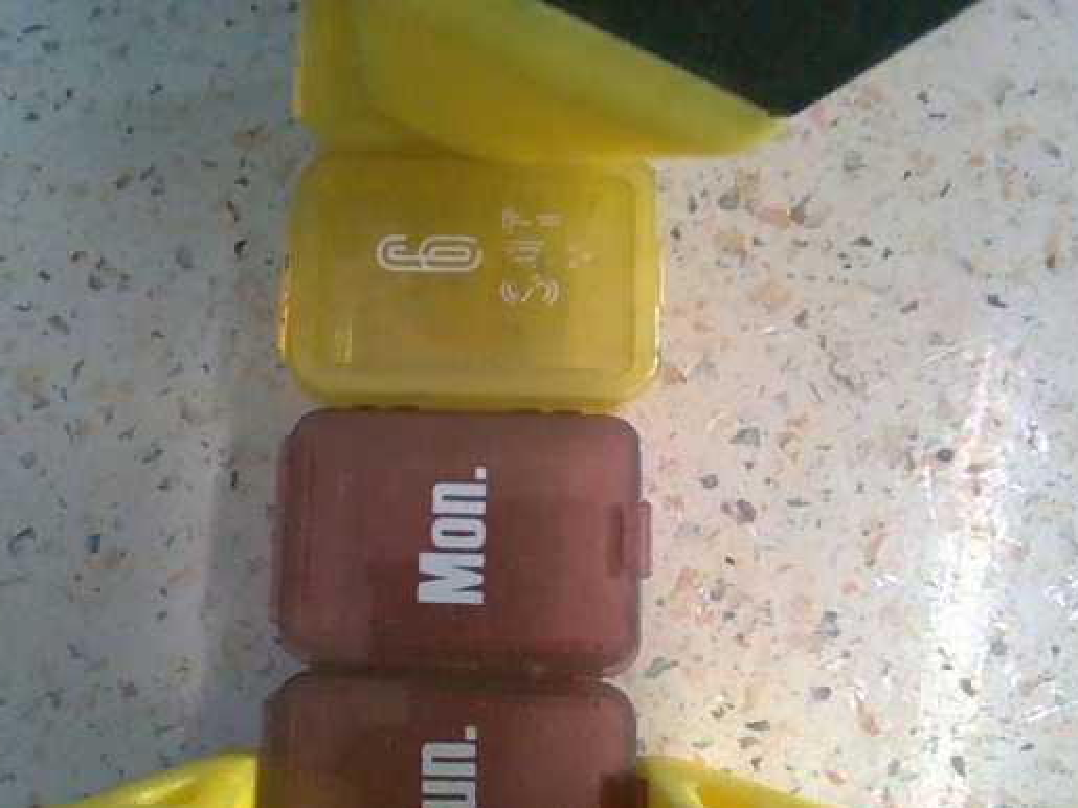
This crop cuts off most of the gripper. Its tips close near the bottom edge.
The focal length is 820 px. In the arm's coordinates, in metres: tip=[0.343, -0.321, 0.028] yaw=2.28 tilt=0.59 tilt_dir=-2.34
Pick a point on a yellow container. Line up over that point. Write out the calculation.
Yellow container: at (457, 283)
Going straight down, the gripper lands at: (446, 800)
Offset right in the picture: about 0.002 m
Offset up in the picture: about 0.058 m
Picture right, in the arm's axes = (cos(yaw), sin(yaw)) = (cos(2.28), sin(2.28)) = (-0.651, 0.759)
Picture up, in the arm's axes = (-sin(yaw), cos(yaw)) = (-0.759, -0.651)
Move = offset right * picture right + offset up * picture up = 0.002 * (-0.651, 0.759) + 0.058 * (-0.759, -0.651) = (-0.045, -0.036) m
Target = tip + move = (0.343, -0.321) + (-0.045, -0.036) = (0.298, -0.357) m
Length of the move = sqrt((-0.045)^2 + (-0.036)^2) = 0.058 m
Already lined up (within 0.02 m)? 0.058 >= 0.02, so no
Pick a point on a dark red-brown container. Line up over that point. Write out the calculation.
Dark red-brown container: at (451, 539)
Going straight down, the gripper lands at: (446, 800)
Offset right in the picture: about 0.001 m
Offset up in the picture: about 0.029 m
Picture right, in the arm's axes = (cos(yaw), sin(yaw)) = (cos(2.28), sin(2.28)) = (-0.651, 0.759)
Picture up, in the arm's axes = (-sin(yaw), cos(yaw)) = (-0.759, -0.651)
Move = offset right * picture right + offset up * picture up = 0.001 * (-0.651, 0.759) + 0.029 * (-0.759, -0.651) = (-0.023, -0.018) m
Target = tip + move = (0.343, -0.321) + (-0.023, -0.018) = (0.320, -0.339) m
Length of the move = sqrt((-0.023)^2 + (-0.018)^2) = 0.029 m
Already lined up (within 0.02 m)? 0.029 >= 0.02, so no
